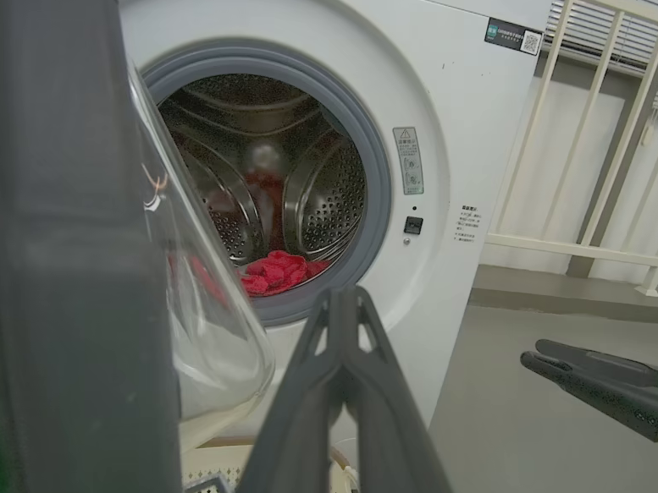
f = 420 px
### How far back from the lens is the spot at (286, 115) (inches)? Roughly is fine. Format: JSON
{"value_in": 28}

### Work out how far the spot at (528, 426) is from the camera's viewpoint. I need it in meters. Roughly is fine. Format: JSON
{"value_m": 0.85}

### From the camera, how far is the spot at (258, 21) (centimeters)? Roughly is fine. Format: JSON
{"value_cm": 40}

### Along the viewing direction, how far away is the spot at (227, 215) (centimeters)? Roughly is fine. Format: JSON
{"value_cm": 80}

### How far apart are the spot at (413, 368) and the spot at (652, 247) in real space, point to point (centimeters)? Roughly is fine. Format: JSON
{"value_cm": 152}

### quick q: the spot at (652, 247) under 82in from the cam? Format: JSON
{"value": true}

